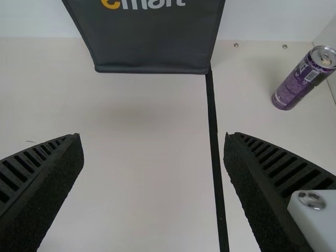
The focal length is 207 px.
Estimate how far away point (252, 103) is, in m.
0.504
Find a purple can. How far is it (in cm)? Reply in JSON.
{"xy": [302, 80], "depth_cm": 40.4}
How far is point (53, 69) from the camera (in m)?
0.533
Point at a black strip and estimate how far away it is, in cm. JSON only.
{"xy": [214, 131], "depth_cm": 47.0}
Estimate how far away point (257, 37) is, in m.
0.579
